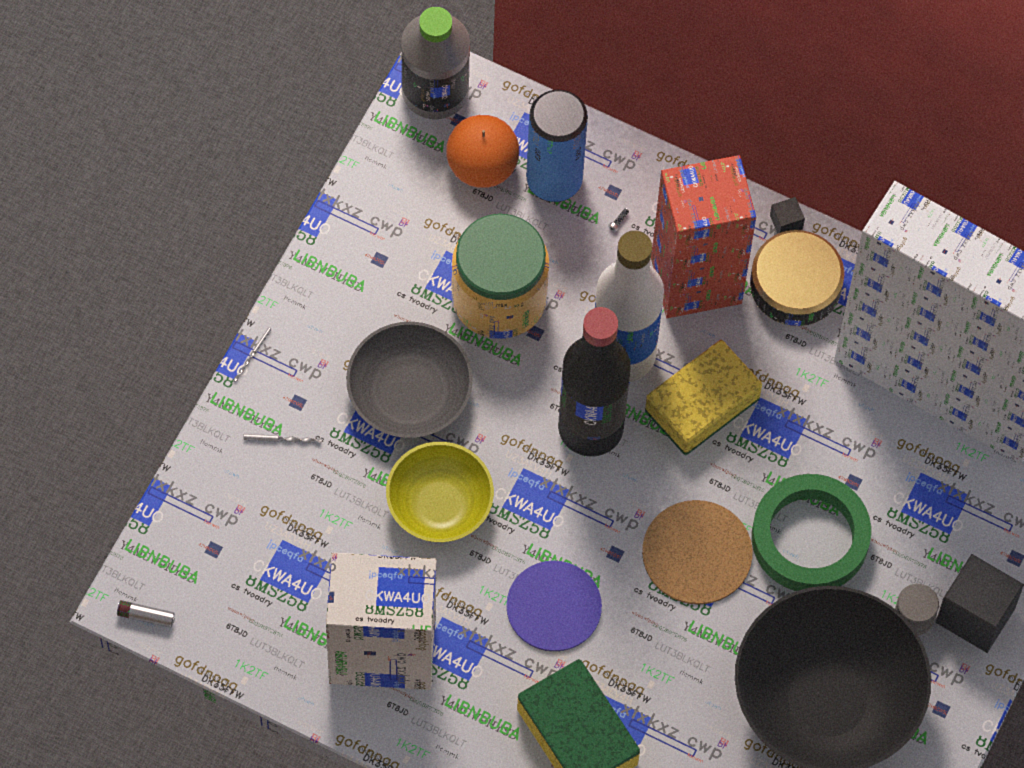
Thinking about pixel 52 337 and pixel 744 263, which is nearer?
pixel 744 263

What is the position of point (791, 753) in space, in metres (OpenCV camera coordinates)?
(0.245, 0.324, 3.839)

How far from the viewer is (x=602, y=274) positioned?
388.7cm

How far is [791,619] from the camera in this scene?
3.881m

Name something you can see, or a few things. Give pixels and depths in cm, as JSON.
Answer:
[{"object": "can", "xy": [556, 145], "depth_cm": 396.1}, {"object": "block", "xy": [787, 215], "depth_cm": 404.7}]

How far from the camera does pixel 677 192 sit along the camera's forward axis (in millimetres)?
3872

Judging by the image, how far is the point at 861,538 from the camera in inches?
154.39

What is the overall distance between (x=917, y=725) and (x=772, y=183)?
882mm

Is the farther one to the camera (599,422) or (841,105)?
(841,105)

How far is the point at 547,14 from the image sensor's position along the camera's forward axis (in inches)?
174.99

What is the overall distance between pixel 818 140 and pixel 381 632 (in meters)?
0.898

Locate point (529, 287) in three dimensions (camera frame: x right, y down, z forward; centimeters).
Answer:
(1.6, -8.7, 393.8)

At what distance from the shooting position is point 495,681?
3887mm

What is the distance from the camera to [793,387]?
400.5 cm

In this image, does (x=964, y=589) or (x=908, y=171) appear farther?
(x=908, y=171)

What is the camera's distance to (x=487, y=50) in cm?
508.1

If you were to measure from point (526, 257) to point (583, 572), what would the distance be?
0.946 feet

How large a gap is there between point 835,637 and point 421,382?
1.463ft
